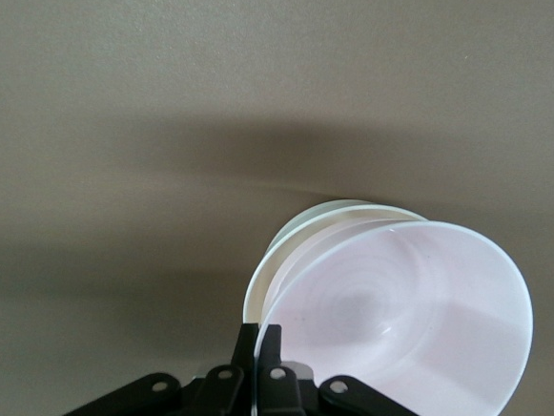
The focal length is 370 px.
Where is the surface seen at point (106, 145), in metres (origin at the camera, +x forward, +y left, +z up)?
(0.196, 0.090, 0.033)

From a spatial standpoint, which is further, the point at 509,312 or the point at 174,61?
the point at 174,61

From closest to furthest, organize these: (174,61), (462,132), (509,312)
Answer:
(509,312)
(174,61)
(462,132)

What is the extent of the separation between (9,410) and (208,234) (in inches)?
7.33

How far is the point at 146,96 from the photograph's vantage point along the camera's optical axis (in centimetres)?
18.9

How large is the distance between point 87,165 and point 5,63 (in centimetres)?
5.9

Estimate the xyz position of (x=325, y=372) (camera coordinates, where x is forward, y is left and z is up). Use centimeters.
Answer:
(19.9, -2.6, -8.9)

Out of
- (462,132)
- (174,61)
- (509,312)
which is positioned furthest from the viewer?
(462,132)

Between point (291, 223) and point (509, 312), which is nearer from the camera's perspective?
point (509, 312)

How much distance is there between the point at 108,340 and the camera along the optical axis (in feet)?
0.775

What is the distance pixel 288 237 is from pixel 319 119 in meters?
0.065

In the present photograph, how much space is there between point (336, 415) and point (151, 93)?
16.6 cm

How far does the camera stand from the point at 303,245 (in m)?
0.179

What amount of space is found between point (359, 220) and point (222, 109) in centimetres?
9.1

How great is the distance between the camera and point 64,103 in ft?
0.616

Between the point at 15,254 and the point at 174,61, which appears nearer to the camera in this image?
the point at 174,61

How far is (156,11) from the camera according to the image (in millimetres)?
176

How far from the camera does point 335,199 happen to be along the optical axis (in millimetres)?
214

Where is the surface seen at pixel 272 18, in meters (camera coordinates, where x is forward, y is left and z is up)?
(0.180, 0.002, 0.093)

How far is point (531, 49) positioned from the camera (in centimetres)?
19.2

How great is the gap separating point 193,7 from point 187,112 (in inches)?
1.96

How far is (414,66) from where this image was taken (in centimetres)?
19.2

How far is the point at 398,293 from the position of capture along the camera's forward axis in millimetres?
197
